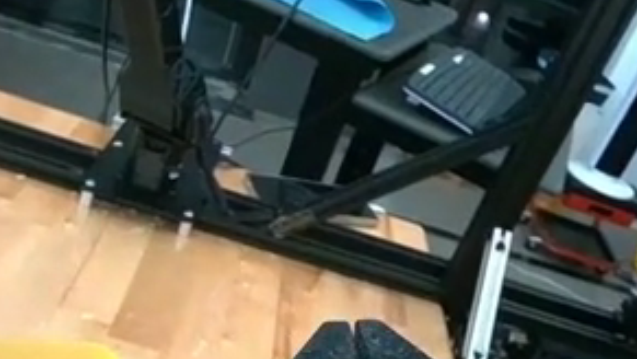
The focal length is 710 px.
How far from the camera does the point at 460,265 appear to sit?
78.5cm

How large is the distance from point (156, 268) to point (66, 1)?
2928 mm

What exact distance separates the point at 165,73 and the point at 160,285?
0.197 m

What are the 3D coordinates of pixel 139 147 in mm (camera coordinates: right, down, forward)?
(-195, -34, 761)

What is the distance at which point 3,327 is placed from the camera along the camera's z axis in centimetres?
54.2

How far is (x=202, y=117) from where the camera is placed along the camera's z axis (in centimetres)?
73.0

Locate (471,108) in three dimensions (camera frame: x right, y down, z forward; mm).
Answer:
(252, -116, 1200)

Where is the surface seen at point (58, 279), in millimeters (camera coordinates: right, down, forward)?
(-233, 89, 615)

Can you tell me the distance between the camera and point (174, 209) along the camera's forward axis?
2.469 ft

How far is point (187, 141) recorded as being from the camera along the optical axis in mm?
729

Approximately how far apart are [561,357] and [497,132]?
0.288 metres

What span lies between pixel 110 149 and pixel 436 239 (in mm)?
456

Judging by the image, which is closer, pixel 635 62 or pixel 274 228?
pixel 274 228

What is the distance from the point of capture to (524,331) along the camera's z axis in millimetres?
819

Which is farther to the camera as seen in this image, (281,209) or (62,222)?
(281,209)

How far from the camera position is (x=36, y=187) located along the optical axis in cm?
73.0

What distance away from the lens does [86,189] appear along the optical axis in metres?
0.736

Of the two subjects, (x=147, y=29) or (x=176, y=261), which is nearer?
(x=147, y=29)

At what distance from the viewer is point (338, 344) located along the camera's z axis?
3.71 inches

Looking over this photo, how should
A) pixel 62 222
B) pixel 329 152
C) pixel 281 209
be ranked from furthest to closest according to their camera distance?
pixel 329 152 → pixel 281 209 → pixel 62 222

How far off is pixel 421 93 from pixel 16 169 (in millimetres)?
661

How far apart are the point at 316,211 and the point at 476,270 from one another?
0.601ft

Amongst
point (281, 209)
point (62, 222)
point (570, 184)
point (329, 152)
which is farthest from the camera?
point (570, 184)
